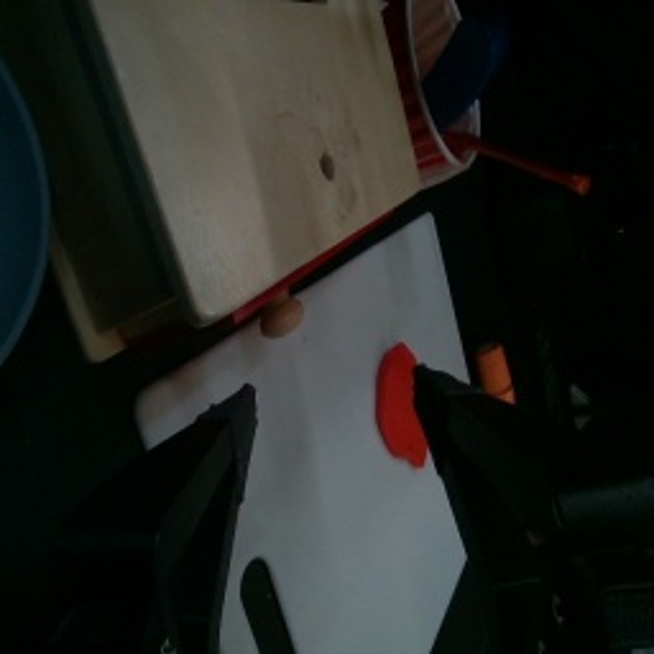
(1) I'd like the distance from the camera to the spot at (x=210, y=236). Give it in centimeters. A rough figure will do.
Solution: 12 cm
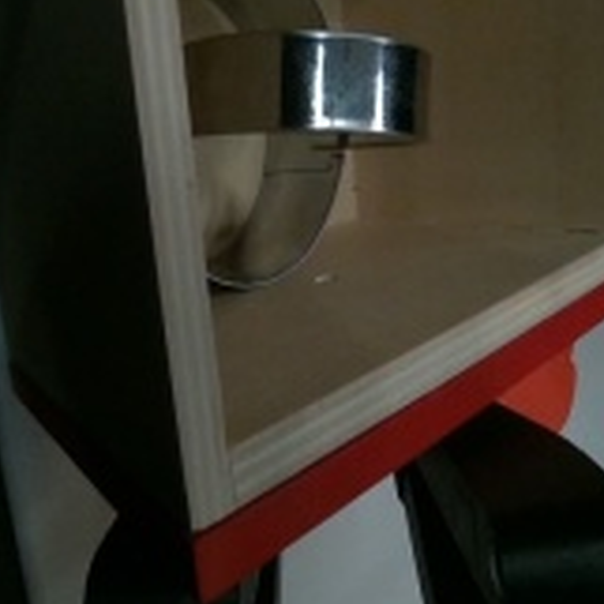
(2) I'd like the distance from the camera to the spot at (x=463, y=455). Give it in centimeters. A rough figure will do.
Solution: 9 cm
